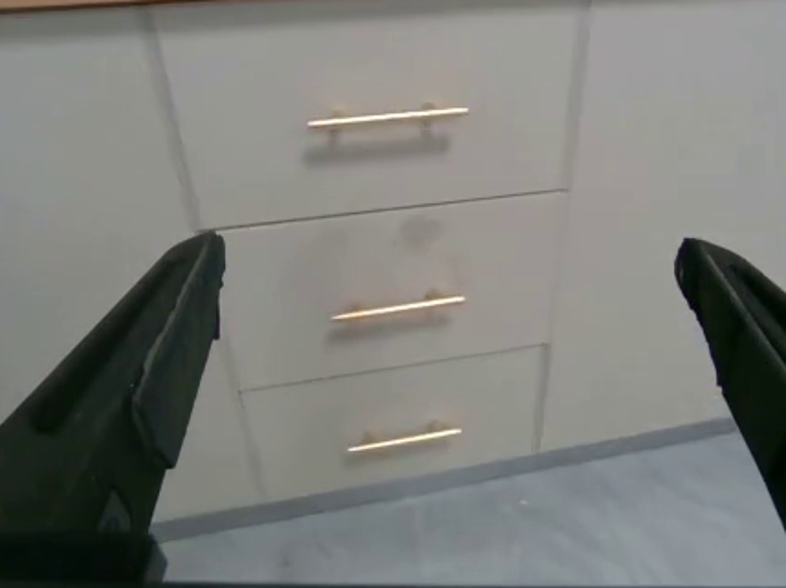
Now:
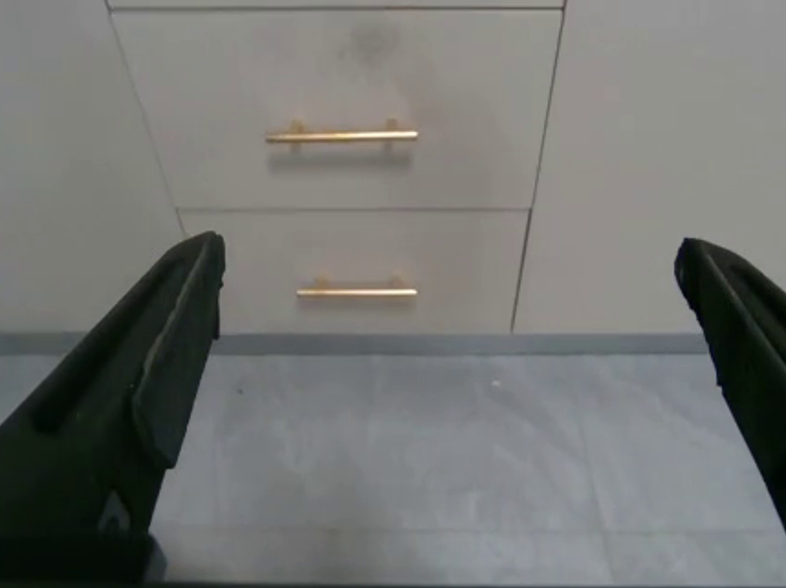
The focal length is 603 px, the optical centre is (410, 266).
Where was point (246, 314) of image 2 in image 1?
[296, 481]
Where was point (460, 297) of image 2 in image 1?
[488, 429]
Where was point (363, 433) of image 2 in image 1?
[422, 576]
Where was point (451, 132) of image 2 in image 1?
[481, 292]
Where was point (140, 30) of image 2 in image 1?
[228, 245]
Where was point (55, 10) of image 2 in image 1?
[156, 238]
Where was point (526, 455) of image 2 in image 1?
[574, 566]
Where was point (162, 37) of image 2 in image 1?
[247, 249]
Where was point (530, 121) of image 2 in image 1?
[543, 275]
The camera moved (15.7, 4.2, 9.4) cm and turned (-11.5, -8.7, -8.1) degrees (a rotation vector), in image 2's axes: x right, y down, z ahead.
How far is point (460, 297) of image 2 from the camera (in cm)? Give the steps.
Match in image 1: (488, 429)
Lens distortion: small
Corrected for the turn = (488, 429) rotated by (11.5, 8.7, 8.1) degrees = (564, 323)
Parallax in x = 564 - 460 = 104 px
Pixels from centre = 564 - 410 = 154 px
Depth = (focal length * move right - pixels from centre * move ahead) / parallax = (603 * 15.7 - 154 * 9.4) / 104 = (9467.1 - 1447.6) / 104 = 8019.5 / 104 = 77.1 cm
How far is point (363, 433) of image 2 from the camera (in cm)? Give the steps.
Match in image 1: (422, 576)
Lens distortion: small
Corrected for the turn = (422, 576) rotated by (11.5, 8.7, 8.1) degrees = (477, 443)
Parallax in x = 477 - 363 = 114 px
Pixels from centre = 477 - 410 = 67 px
Depth = (focal length * move right - pixels from centre * move ahead) / parallax = (603 * 15.7 - 67 * 9.4) / 114 = (9467.1 - 629.8) / 114 = 8837.3 / 114 = 77.5 cm
